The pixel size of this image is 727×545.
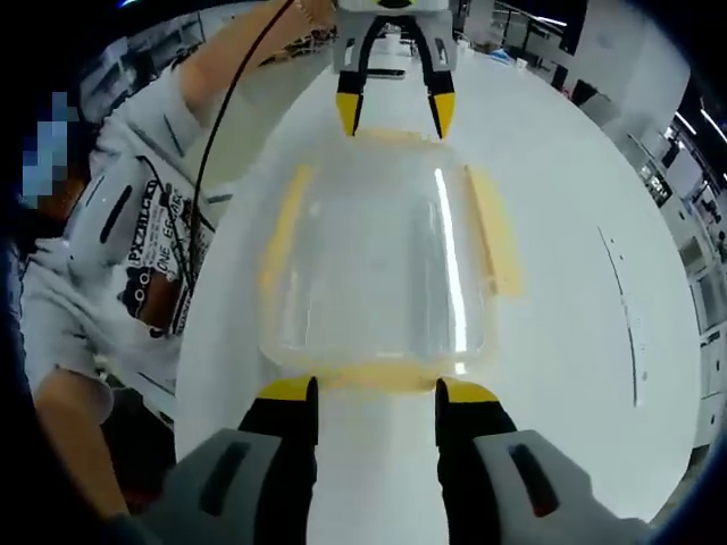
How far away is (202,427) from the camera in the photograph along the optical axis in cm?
15.0

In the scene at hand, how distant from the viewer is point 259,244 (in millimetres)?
238

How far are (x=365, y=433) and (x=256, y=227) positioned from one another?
240 millimetres

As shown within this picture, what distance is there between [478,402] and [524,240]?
238 millimetres

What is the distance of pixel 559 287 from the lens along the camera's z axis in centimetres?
22.1

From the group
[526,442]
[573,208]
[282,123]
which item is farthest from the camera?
[282,123]

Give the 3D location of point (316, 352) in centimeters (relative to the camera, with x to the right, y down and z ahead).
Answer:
(-5.2, 6.5, 19.4)

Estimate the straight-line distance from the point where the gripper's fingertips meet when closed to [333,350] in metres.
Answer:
0.084

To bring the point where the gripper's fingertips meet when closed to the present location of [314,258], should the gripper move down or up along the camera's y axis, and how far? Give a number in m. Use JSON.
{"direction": "up", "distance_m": 0.074}

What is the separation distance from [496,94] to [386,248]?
674 millimetres

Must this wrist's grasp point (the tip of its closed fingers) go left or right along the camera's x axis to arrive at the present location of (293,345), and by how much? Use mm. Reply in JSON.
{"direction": "left", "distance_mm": 84}

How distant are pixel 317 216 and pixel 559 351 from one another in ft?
0.983

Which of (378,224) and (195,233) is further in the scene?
(195,233)

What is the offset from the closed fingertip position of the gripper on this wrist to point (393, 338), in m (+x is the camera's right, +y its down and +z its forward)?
(0.003, -0.003, 0.071)

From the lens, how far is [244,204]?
0.266 meters

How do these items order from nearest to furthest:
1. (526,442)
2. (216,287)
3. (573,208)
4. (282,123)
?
(526,442) → (216,287) → (573,208) → (282,123)

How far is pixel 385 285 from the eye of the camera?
21.8 centimetres

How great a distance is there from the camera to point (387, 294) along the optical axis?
0.700ft

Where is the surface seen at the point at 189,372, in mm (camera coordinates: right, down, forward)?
(-189, 97, 172)

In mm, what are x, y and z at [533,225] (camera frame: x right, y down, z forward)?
(203, -67, 259)

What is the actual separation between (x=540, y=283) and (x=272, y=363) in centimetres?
28.4

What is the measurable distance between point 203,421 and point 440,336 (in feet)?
0.792

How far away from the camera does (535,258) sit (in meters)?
0.237

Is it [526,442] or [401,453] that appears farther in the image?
[401,453]

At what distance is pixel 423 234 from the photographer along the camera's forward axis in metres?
0.243

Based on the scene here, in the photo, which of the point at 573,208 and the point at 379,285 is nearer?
the point at 379,285

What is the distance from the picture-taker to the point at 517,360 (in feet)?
0.614
